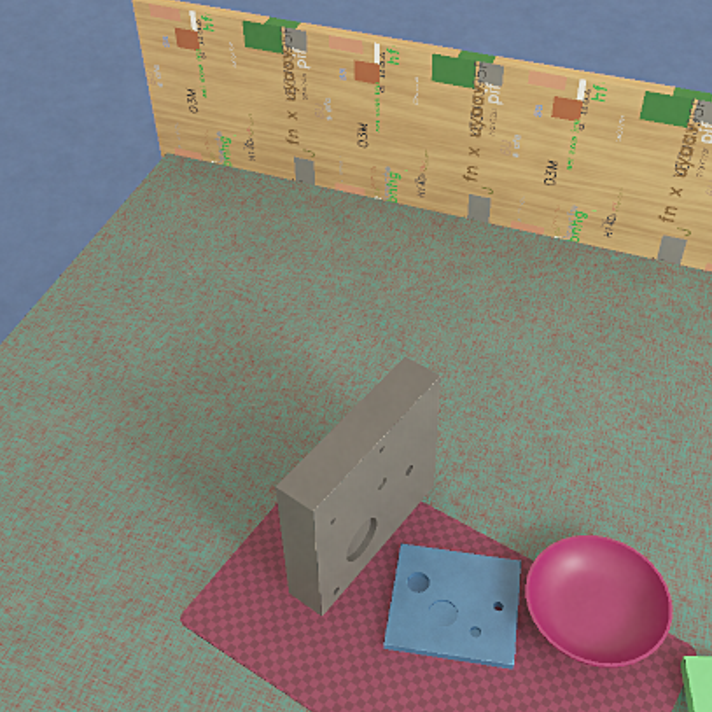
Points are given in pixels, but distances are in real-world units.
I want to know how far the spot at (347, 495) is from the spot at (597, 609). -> 29.1 centimeters.
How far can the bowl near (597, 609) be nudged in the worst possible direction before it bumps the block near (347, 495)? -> 14.5 centimeters.
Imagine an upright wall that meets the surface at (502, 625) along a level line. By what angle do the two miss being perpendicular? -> 0 degrees.
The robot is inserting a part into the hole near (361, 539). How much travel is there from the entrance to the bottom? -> 0.7 centimeters.
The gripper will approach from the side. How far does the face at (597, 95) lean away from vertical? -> 0 degrees.
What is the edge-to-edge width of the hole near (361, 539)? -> 5.0 centimeters.
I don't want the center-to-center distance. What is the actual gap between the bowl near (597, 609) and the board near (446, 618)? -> 1.6 centimeters.
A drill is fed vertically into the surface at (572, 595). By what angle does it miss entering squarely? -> 0 degrees.
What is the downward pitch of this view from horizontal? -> 47 degrees.
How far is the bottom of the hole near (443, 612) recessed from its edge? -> 0.4 centimeters.
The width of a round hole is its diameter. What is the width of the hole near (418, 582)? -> 2.3 centimeters.
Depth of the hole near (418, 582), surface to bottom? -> 0.8 centimeters.
